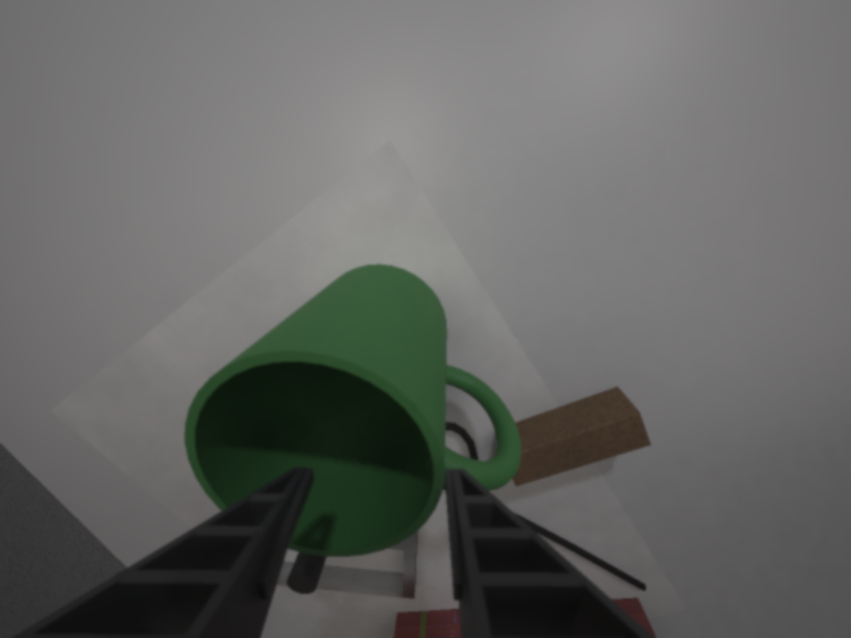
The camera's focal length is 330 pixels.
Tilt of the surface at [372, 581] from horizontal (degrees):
90 deg
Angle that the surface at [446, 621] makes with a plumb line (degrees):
0 deg
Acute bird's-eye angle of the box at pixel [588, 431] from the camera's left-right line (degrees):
27 deg
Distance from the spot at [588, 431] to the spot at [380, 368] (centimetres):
14.4 cm
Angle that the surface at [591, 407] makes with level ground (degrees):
90 deg
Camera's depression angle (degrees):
69 deg
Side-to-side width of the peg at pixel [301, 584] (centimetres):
1.8 cm
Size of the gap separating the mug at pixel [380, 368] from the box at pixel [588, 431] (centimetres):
4.1 cm
